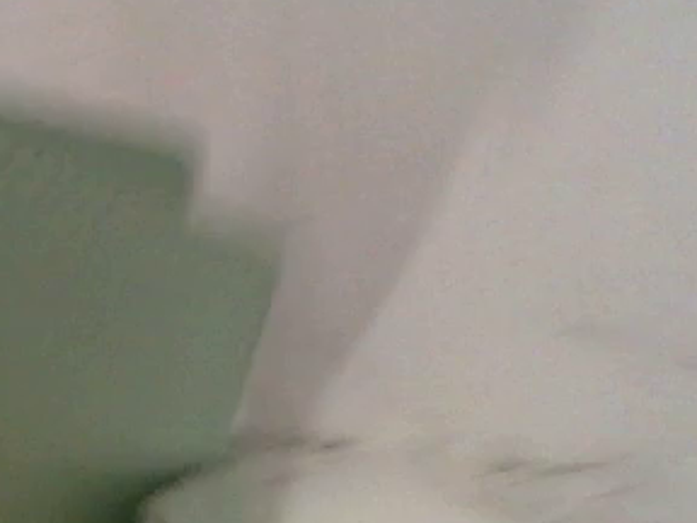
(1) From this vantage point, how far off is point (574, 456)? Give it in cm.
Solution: 13.1 cm
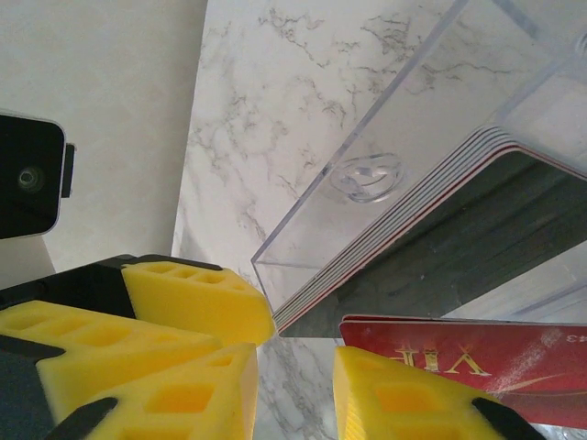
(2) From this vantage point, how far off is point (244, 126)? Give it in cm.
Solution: 34.2 cm
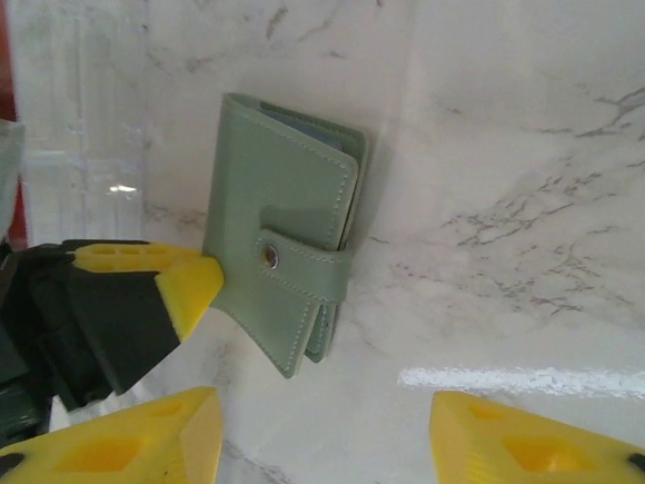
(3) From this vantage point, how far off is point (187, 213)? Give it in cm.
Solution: 24.3 cm
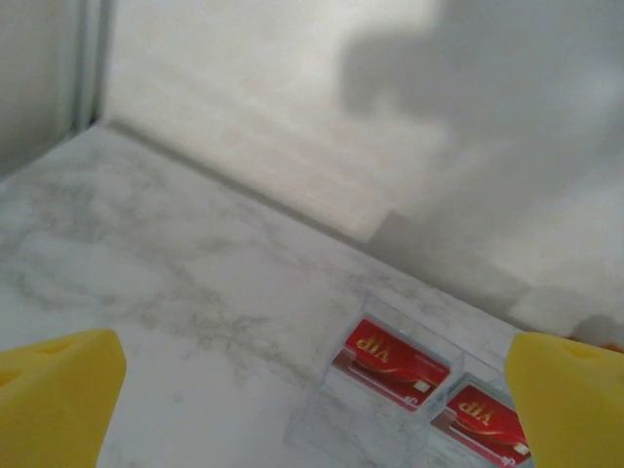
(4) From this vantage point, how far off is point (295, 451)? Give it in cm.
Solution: 30.9 cm
